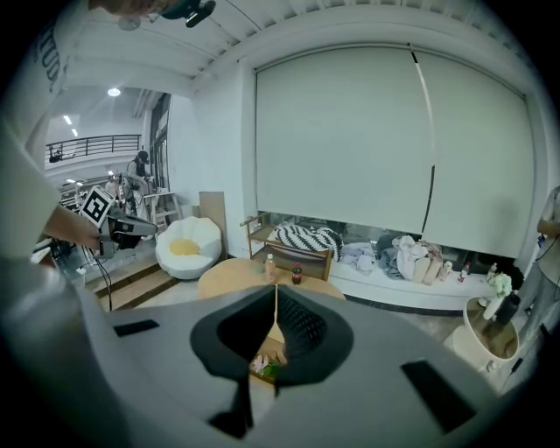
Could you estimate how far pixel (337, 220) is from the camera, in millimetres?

Looking through the camera, pixel (337, 220) is about 1176 mm away.

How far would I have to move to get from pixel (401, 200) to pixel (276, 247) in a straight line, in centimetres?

The distance of pixel (401, 200) from pixel (276, 247) is about 122.2 cm.

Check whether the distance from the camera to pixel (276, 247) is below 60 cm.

Nope.

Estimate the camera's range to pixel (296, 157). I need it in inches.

Pixel (296, 157) lies at roughly 47.6 in from the camera.

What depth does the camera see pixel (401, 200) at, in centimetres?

Pixel (401, 200) has a depth from the camera of 85.5 cm.

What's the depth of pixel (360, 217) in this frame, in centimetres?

The z-distance from the camera to pixel (360, 217) is 106.7 cm.

